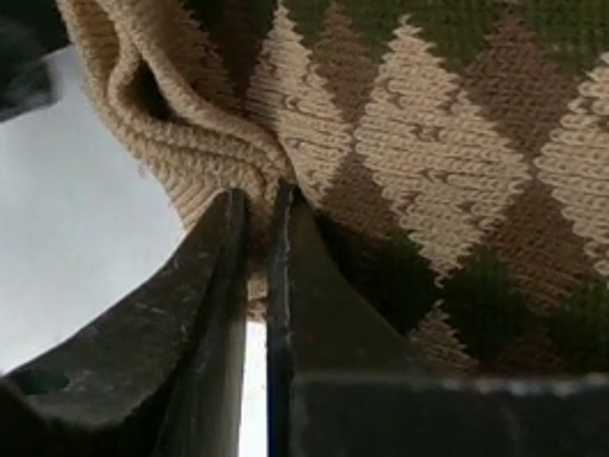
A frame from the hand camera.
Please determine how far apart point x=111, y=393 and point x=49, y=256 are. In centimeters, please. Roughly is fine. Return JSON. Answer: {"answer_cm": 18}
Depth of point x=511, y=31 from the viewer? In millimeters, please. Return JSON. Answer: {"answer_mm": 102}
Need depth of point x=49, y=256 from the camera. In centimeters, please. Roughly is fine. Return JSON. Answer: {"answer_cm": 24}
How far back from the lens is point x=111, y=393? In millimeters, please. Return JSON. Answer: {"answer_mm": 73}
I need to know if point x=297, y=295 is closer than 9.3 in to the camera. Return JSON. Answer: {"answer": true}
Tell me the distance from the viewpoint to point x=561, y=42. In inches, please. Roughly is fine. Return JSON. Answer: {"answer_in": 4}
